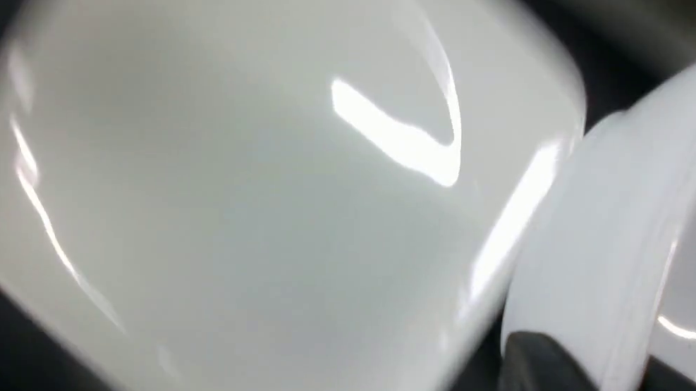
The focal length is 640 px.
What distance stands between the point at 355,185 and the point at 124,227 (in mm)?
116

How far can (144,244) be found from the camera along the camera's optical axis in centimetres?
31.1

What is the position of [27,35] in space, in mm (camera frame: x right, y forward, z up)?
(-153, 306, 77)

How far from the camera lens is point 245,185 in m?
0.317

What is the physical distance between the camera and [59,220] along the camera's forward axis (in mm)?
306

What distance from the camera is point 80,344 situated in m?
0.306

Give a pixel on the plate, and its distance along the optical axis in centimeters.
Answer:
[230, 216], 31.6 centimeters

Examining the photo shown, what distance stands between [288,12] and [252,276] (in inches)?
5.21

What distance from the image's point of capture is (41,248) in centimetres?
30.5

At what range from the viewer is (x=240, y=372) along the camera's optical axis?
315 mm

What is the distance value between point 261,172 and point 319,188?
0.098 feet

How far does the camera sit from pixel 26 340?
30.2 centimetres

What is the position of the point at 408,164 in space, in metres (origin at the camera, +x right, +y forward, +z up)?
(0.031, 0.326, 0.016)

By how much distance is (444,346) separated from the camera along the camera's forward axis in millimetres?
326

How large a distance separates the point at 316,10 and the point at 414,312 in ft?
0.522
